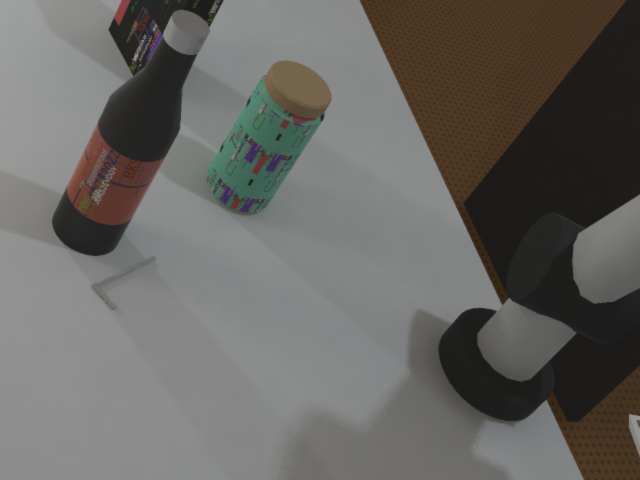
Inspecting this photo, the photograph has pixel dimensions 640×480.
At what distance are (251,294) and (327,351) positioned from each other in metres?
0.085

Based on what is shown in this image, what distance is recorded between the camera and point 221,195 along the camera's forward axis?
1075 mm

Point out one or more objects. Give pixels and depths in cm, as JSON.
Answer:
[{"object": "bottle", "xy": [129, 143], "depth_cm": 87.6}]

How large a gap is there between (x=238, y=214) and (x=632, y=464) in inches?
69.49

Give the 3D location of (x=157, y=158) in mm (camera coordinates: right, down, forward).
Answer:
(-128, -64, 897)

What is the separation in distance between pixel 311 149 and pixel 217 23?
0.653ft

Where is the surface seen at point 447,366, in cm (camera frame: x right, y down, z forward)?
(11.9, 11.8, 106.5)

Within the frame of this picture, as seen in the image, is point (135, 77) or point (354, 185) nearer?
point (135, 77)

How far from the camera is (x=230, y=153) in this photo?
1.054 m

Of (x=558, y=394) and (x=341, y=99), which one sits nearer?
(x=341, y=99)

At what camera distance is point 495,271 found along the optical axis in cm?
282.7

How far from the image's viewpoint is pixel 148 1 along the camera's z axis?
44.13 inches

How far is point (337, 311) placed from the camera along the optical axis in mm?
1061

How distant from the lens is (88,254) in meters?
0.958

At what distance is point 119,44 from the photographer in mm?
1168

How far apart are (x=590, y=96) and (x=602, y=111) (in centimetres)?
5.7

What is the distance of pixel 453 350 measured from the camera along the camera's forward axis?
1060mm

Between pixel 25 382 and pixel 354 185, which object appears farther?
pixel 354 185
